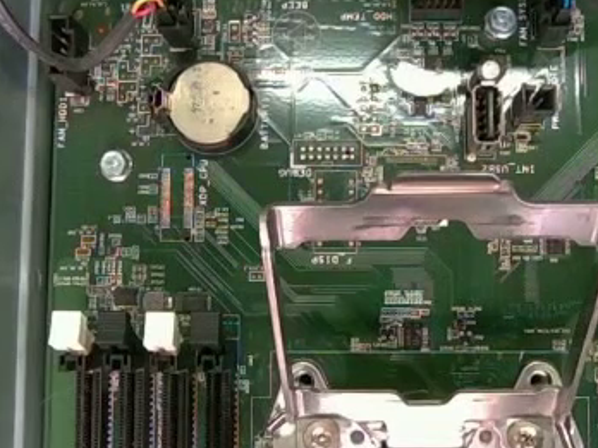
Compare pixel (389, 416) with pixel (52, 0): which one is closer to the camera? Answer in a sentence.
The nearer to the camera, of pixel (389, 416) and pixel (52, 0), is pixel (389, 416).
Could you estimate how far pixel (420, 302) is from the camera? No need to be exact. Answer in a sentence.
The range from the camera to pixel (420, 302) is 16 cm.
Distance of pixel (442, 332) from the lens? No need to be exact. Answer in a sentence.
Pixel (442, 332) has a depth from the camera of 16 cm.
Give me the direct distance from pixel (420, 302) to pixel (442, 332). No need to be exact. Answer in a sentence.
distance from pixel (420, 302) to pixel (442, 332) is roughly 1 cm
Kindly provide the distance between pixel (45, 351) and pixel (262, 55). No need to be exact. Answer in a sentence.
Measured in 3D, the distance from pixel (45, 351) to pixel (262, 55) is 9 cm.
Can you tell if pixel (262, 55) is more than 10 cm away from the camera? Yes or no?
Yes.
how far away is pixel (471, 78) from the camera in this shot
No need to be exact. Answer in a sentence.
The estimated depth of pixel (471, 78) from the camera is 16 cm.
